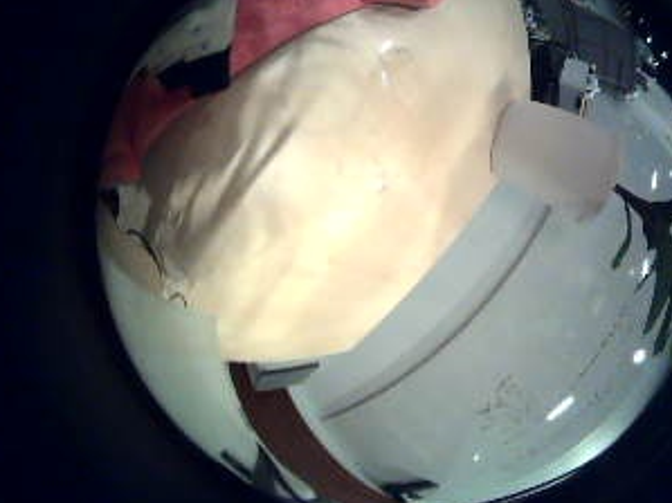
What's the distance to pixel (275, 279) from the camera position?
approx. 7.0 in
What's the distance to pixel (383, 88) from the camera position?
approx. 3.3 in
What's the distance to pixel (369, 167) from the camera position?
approx. 5.1 in
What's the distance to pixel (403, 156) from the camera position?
approx. 5.2 in
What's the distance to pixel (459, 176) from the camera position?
approx. 6.9 in
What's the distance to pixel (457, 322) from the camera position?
approx. 23.5 in
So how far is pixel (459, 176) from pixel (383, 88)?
approx. 6.8 in
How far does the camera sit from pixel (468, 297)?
approx. 22.7 in
